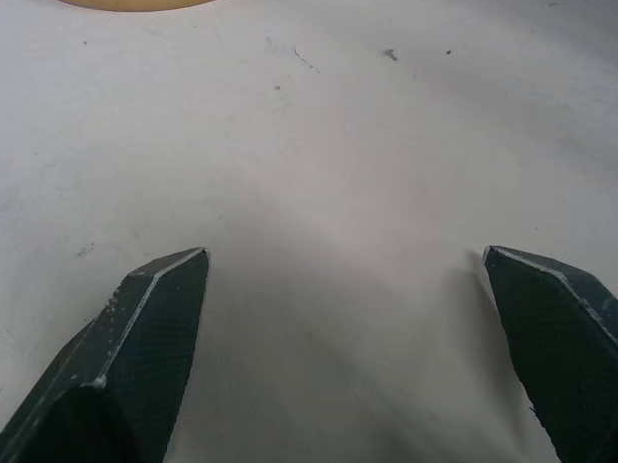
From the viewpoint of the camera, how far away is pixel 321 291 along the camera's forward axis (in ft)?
0.34

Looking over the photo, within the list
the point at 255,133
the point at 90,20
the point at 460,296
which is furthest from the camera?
the point at 90,20

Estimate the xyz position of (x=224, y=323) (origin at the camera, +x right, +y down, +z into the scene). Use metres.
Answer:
(-0.021, 0.023, 0.099)

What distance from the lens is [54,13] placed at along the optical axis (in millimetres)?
181

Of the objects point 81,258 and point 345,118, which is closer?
point 81,258

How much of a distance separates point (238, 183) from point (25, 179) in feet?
0.22

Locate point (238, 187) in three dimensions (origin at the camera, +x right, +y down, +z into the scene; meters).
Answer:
(-0.022, -0.014, 0.124)

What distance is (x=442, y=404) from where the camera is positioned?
89 millimetres

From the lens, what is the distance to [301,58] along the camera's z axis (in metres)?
0.17

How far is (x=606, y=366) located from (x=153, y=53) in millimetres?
181

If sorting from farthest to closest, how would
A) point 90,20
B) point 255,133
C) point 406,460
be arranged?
point 90,20 > point 255,133 > point 406,460

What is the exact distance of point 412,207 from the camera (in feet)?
0.39

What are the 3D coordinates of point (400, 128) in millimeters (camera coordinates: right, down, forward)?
(33, -37, 142)

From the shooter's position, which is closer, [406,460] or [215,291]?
[406,460]

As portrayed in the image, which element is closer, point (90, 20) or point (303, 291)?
point (303, 291)

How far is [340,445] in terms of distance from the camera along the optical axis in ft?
0.28

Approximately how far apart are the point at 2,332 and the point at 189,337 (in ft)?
0.17

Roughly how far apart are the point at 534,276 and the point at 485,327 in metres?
0.02

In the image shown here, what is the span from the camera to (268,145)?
135mm

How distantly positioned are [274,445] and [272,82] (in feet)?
0.42

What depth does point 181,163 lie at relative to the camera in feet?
0.42

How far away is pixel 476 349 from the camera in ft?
0.31

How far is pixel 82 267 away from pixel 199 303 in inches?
1.72
